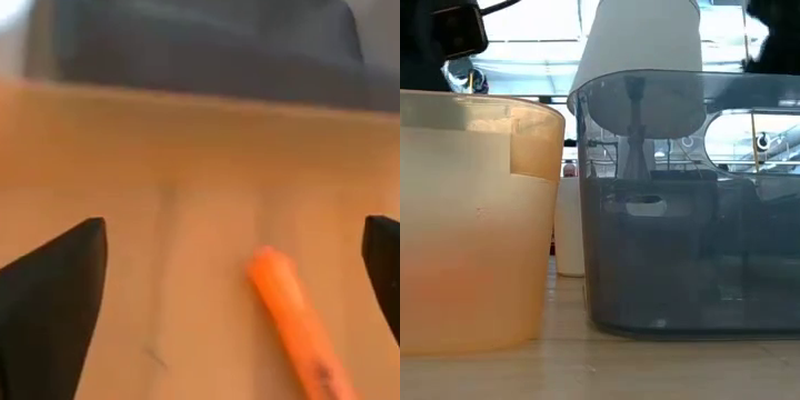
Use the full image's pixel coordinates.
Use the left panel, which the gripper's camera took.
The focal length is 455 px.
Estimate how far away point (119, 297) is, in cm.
18.3
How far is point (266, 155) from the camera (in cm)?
22.7
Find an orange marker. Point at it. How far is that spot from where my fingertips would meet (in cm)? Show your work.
Where the fingertips would meet: pixel (232, 233), depth: about 11.0 cm
Orange marker: pixel (299, 326), depth: about 18.4 cm
Forward = object depth - fingertip depth = 18.4 - 11.0 = 7.4 cm
Right of the fingertips: about 3.5 cm
Down from the fingertips: about 5.1 cm
Distance = sqrt(forward^2 + right^2 + down^2) = sqrt(7.4^2 + 3.5^2 + 5.1^2) = 9.6 cm
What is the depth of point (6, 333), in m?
0.061
